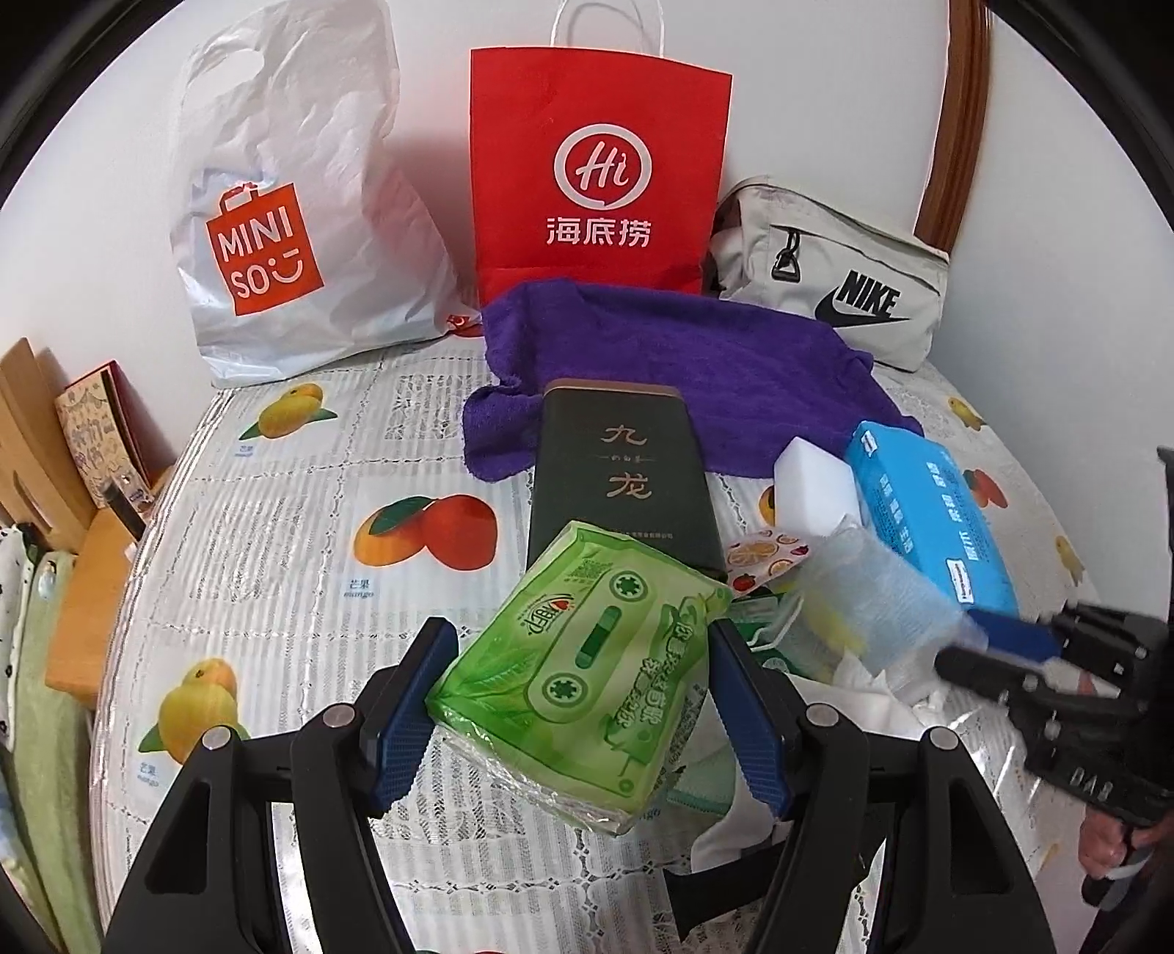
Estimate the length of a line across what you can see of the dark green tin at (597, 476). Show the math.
True size ≈ 7.8 cm
Edges: (533, 472), (706, 484)
Size in the image = √((706 - 533)² + (484 - 472)²) = 173 px
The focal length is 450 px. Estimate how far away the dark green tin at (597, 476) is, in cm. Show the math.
Depth = focal length · true size / size in the image = 450 · 7.8 / 173 = 20.3 cm
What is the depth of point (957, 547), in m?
0.186
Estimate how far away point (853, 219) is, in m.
0.365
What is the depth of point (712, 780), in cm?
13.4
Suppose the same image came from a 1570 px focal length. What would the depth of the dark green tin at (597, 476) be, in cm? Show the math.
Depth = focal length · true size / size in the image = 1570 · 7.8 / 173 = 70.8 cm
